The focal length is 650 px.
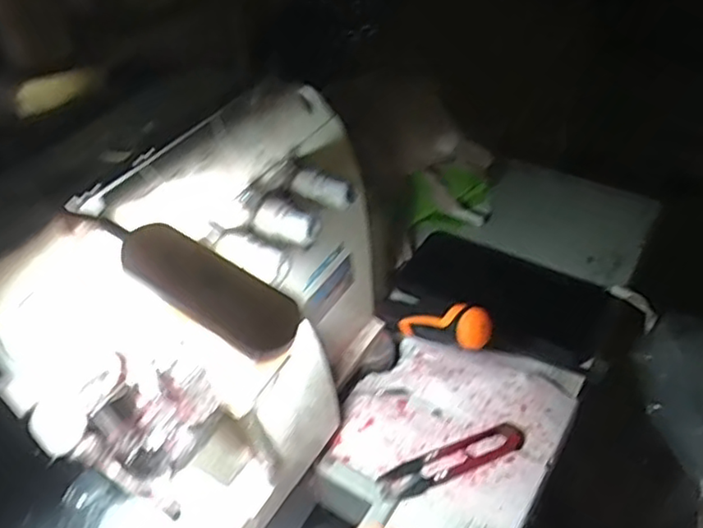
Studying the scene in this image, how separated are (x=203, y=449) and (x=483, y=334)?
0.202 m

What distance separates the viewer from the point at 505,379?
481 mm

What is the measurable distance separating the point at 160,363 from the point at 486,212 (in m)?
0.391

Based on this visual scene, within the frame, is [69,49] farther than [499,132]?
No

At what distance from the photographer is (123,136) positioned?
346 millimetres

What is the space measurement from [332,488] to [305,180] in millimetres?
213

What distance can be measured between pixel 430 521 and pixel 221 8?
548 mm

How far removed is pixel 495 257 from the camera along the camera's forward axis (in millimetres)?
593

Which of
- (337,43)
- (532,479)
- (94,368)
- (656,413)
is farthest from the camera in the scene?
(337,43)

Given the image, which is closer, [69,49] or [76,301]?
[76,301]

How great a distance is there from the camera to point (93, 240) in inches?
11.04

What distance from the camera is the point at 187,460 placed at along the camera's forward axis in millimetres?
352

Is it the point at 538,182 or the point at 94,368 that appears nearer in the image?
the point at 94,368

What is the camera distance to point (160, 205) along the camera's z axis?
1.050 feet

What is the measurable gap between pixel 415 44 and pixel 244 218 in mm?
334

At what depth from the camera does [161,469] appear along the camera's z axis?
326mm

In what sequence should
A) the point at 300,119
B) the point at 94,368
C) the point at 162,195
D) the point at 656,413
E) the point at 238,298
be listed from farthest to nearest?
1. the point at 656,413
2. the point at 300,119
3. the point at 162,195
4. the point at 94,368
5. the point at 238,298

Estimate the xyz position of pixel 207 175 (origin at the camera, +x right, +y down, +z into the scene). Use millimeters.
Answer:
(-73, -45, 331)

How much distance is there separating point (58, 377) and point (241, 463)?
0.454 ft

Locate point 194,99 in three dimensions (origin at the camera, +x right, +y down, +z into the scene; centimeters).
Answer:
(-18.7, -19.6, 77.6)

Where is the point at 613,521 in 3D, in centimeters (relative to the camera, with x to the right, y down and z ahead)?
(26.3, 25.8, 65.8)

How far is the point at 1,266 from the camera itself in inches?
10.01

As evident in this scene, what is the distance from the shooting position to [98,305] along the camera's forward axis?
0.289 metres
